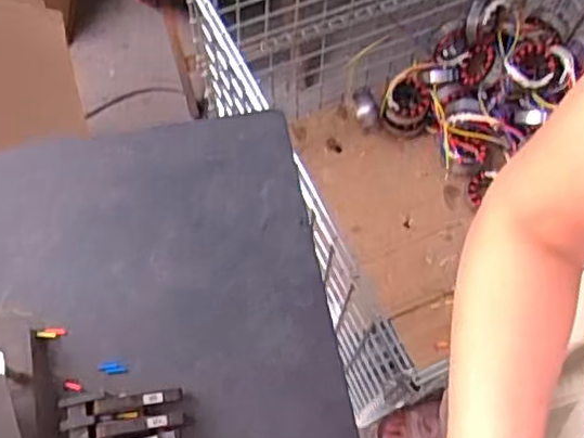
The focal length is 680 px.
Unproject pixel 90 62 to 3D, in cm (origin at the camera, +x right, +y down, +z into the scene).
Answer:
(-44.4, -34.5, 151.6)

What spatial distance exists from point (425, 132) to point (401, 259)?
25.9cm

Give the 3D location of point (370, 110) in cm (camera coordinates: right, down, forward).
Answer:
(14.4, -20.1, 125.7)

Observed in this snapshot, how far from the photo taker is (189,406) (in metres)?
0.524

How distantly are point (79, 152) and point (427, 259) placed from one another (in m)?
0.799

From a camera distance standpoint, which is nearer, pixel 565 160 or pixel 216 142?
pixel 565 160

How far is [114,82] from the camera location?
1.519 meters

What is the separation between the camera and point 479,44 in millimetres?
1260

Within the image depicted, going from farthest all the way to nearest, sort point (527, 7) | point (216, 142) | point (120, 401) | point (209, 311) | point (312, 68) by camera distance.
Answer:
point (527, 7), point (312, 68), point (216, 142), point (209, 311), point (120, 401)

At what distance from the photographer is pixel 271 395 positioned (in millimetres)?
532

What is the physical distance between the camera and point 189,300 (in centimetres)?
55.8

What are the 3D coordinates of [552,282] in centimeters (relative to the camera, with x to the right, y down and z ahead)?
(15.1, 3.7, 39.4)

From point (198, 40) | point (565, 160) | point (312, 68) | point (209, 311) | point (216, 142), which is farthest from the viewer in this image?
point (312, 68)

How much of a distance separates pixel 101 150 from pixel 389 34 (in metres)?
0.767

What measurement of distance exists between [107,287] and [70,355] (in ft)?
0.197

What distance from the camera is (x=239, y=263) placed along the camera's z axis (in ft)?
1.875

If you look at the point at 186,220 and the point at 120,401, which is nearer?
the point at 120,401

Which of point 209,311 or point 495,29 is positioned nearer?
point 209,311

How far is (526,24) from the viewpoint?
131.5 centimetres

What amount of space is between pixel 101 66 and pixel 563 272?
1320mm

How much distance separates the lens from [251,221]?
58.4 centimetres

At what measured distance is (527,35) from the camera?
1.321 m
